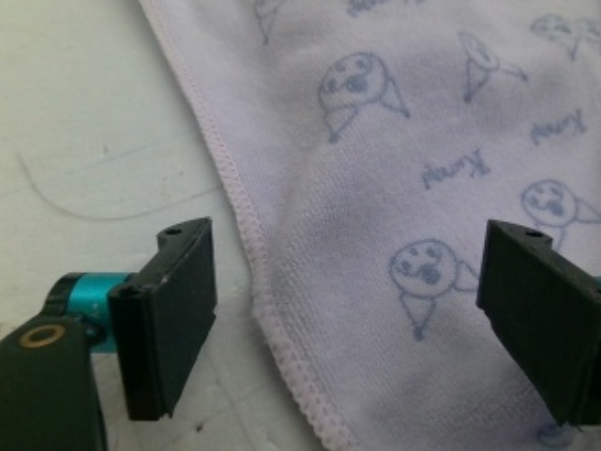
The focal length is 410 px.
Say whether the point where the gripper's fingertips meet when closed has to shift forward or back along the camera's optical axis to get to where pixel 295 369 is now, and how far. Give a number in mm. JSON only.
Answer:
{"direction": "back", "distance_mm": 24}

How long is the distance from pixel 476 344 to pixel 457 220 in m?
0.035

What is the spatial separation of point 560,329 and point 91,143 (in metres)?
0.132

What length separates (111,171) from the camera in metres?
0.123

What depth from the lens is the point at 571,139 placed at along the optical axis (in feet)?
0.489

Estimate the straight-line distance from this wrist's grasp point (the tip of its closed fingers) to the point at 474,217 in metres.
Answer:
0.039

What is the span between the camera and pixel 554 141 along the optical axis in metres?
0.146

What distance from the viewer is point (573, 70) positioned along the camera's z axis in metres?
0.170

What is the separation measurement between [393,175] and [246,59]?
0.068 m

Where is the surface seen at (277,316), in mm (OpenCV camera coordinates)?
(-5, 20, 90)

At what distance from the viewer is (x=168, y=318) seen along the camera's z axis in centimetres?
6.9

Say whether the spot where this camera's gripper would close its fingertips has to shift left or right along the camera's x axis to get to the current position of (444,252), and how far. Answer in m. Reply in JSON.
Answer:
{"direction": "right", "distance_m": 0.025}

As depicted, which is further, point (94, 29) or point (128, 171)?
point (94, 29)

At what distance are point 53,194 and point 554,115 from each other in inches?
6.95

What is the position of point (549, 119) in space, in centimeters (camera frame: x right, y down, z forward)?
(9.5, -4.0, 15.2)

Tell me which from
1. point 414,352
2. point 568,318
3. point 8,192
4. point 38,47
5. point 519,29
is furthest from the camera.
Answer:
point 519,29

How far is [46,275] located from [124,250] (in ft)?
0.064

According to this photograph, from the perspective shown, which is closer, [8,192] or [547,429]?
[547,429]

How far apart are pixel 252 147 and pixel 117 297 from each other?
0.067 metres

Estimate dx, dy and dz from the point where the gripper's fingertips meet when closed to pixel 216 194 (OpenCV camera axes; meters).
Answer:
(-0.036, -0.016, 0.004)

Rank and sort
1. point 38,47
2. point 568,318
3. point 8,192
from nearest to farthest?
point 568,318 < point 8,192 < point 38,47

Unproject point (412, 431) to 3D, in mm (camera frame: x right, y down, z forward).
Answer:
(23, 43, 83)

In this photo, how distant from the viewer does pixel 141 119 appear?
0.444ft

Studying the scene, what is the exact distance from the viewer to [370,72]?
12.6cm

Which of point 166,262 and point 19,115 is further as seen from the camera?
point 19,115

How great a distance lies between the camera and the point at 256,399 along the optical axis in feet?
0.311

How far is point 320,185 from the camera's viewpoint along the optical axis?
4.02 inches
